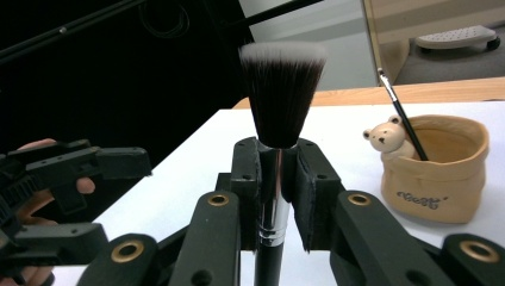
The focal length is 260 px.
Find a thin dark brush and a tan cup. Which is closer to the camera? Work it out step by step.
Thin dark brush: at (282, 64), depth ≈ 6.9 cm
Tan cup: at (430, 188), depth ≈ 21.3 cm
Depths: 6.9 < 21.3
Closer to the camera: thin dark brush
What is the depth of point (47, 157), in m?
0.202
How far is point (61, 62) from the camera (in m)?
1.041
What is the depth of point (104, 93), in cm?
118.5
